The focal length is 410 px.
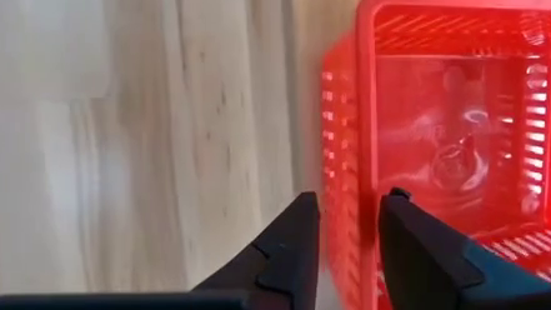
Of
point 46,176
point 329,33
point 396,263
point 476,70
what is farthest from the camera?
point 46,176

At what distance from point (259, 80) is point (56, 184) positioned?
0.152 m

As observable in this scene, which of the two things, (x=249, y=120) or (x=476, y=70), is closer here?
(x=476, y=70)

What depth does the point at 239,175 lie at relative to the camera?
311 mm

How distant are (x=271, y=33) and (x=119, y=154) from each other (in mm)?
137

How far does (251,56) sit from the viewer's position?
298mm

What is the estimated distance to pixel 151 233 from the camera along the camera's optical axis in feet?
0.981

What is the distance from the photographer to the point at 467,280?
0.060m

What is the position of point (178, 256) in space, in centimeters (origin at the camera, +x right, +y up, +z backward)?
(-7.1, -7.5, -30.8)

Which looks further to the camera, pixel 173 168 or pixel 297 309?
pixel 173 168

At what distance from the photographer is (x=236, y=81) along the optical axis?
0.979 ft

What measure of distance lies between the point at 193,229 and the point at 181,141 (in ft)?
0.216

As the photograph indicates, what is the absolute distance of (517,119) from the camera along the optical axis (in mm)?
197

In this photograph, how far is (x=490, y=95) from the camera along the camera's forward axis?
0.194m

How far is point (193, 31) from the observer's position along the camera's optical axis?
0.283 metres

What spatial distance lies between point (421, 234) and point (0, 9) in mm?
274

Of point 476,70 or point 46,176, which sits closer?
point 476,70

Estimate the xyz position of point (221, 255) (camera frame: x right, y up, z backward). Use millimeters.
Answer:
(-40, -77, -319)

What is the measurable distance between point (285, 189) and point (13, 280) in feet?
0.625

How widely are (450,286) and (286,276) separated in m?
0.026

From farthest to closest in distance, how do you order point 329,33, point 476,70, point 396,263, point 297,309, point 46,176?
point 46,176 → point 476,70 → point 329,33 → point 396,263 → point 297,309

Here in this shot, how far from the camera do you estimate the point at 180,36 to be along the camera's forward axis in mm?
281

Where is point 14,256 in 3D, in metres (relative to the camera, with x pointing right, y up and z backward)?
(-0.166, -0.065, -0.275)
